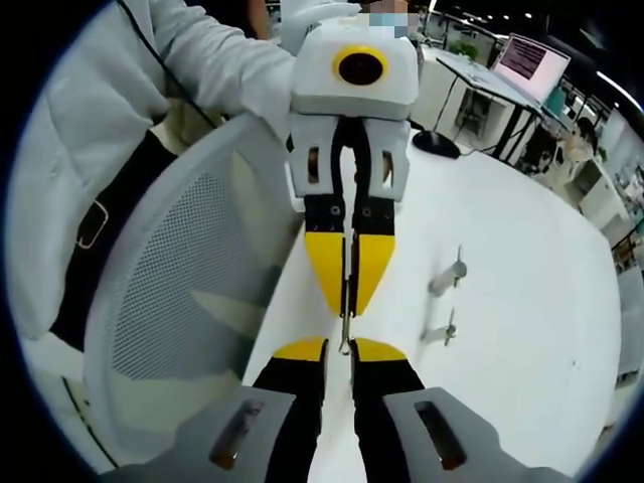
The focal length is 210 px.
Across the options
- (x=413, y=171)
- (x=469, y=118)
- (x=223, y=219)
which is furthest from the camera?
(x=469, y=118)

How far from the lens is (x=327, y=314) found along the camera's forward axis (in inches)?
9.30

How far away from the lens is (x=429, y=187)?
0.333 m

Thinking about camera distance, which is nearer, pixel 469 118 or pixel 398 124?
pixel 398 124

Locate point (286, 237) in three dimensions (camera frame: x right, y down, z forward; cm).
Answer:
(-7.0, -1.1, 32.1)

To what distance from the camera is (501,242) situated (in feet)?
0.920

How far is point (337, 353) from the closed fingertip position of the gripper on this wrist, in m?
0.106

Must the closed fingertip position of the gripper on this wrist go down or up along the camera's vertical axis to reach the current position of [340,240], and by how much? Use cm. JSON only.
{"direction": "up", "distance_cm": 6.4}

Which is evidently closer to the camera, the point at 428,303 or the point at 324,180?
the point at 324,180

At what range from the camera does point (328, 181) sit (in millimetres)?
119

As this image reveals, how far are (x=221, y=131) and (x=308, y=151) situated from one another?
0.467 ft

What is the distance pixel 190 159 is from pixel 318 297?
211 millimetres

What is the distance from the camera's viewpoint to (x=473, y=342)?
0.210m

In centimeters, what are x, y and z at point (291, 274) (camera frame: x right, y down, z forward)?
(-5.0, 3.6, 26.1)

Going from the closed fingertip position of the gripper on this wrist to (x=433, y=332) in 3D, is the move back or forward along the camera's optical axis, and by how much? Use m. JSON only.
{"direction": "forward", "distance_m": 0.070}

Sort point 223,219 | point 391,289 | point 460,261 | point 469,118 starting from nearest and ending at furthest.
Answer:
point 460,261
point 223,219
point 391,289
point 469,118

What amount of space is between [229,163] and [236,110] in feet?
0.236

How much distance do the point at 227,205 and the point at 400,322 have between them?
0.802 feet

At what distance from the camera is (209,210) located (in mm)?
207

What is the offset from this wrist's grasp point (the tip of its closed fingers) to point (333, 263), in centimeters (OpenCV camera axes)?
(-0.3, -5.2, -1.4)

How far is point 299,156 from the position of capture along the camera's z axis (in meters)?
0.120

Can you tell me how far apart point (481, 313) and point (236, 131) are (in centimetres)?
38.2

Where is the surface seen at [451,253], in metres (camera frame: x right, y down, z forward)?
(0.171, 0.011, 0.273)

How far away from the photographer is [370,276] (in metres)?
0.112

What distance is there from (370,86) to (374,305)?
219 mm

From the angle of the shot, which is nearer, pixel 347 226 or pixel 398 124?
pixel 398 124

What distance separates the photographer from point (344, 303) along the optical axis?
0.114m
